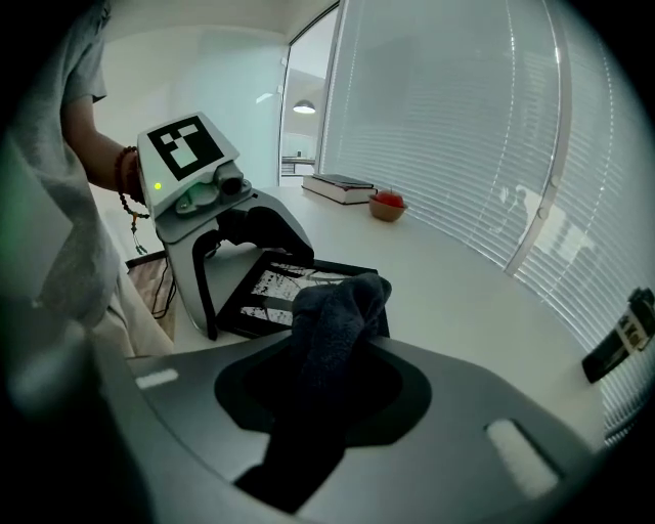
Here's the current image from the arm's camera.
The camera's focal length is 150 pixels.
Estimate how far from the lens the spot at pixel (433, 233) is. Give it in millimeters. approximately 405 millimeters
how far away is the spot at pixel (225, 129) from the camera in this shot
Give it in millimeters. approximately 1099 millimeters
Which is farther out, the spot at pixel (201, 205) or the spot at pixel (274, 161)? the spot at pixel (274, 161)
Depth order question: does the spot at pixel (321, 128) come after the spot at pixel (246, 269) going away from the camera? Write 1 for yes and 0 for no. 1
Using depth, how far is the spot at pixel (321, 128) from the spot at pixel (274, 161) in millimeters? approximately 984 millimeters
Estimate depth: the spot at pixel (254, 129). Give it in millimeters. approximately 1252 millimeters
